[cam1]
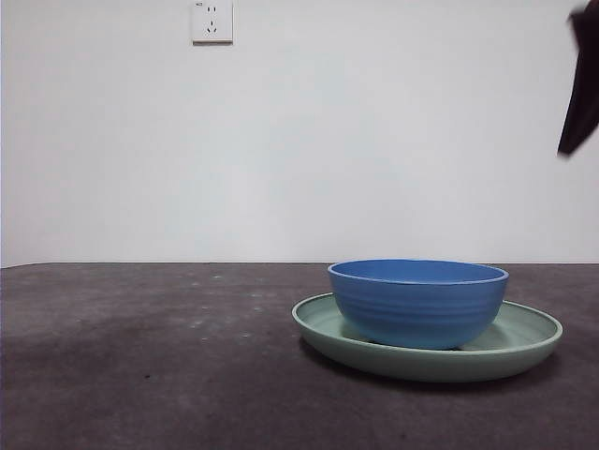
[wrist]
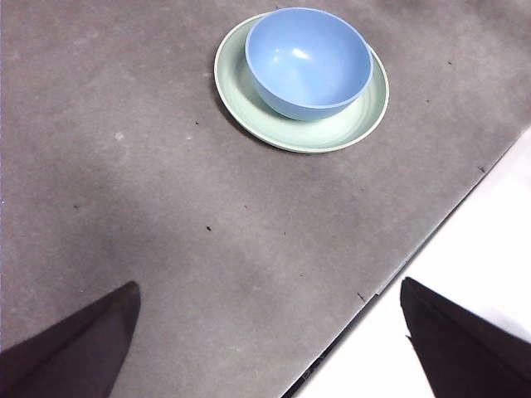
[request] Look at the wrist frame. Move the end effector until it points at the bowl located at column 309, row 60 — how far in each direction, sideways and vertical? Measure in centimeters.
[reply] 4.3 right / 6.8 up
